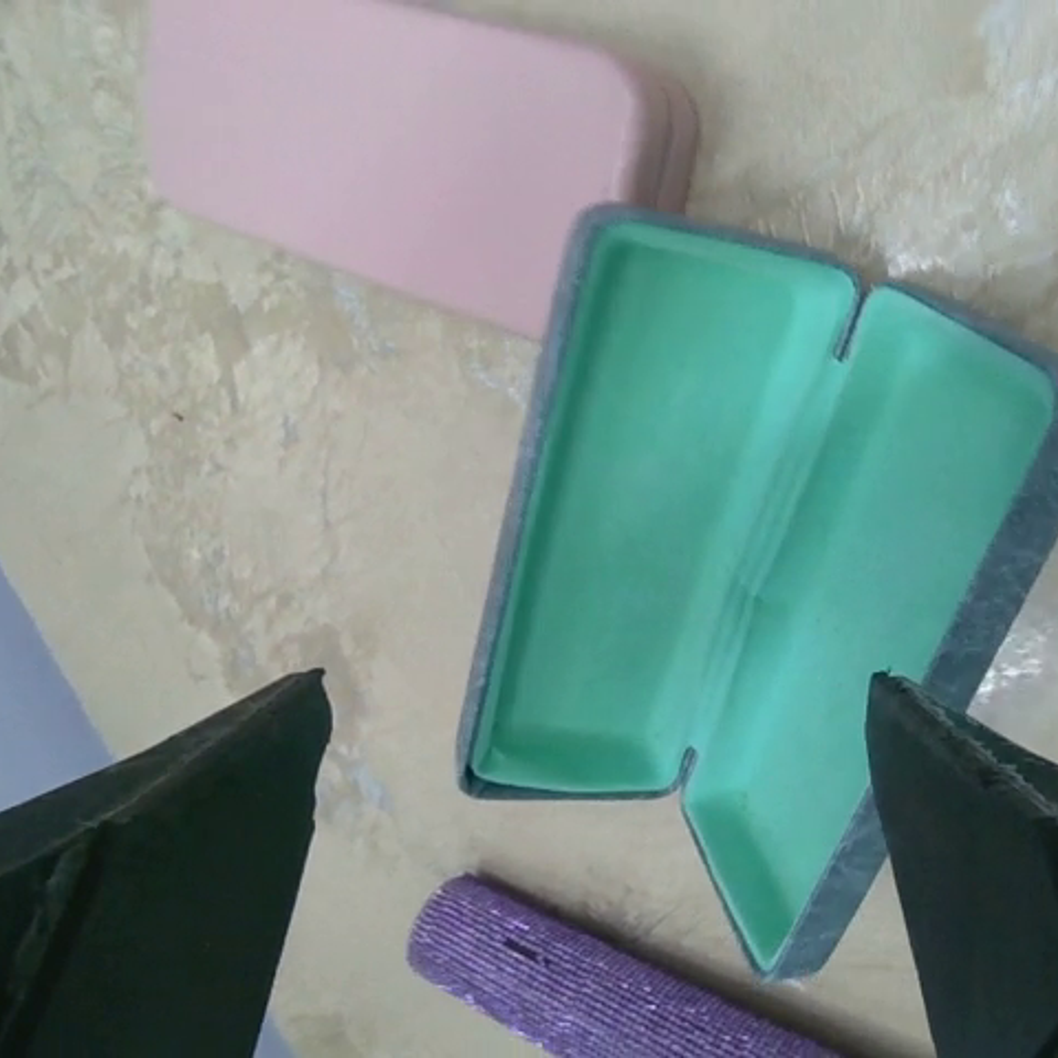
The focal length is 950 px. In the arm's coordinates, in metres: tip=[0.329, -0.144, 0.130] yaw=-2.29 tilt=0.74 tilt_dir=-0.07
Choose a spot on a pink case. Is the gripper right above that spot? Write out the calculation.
Pink case: pixel (402, 137)
Where the gripper would land: (807, 540)
Gap right in the image ≈ -0.103 m
Gap up in the image ≈ 0.095 m
Image right, in the arm's axes = (cos(yaw), sin(yaw)) = (cos(-2.29), sin(-2.29)) = (-0.659, -0.752)
Image up, in the arm's axes = (-sin(yaw), cos(yaw)) = (0.752, -0.659)
Move = gap right × image right + gap up × image up = -0.103 × (-0.659, -0.752) + 0.095 × (0.752, -0.659) = (0.139, 0.015) m
Target = tip + move = (0.329, -0.144) + (0.139, 0.015) = (0.468, -0.129) m
Length of the move = √(0.139² + 0.015²) = 0.140 m
Lined up (within 0.02 m)? 0.140 ≥ 0.02, so no
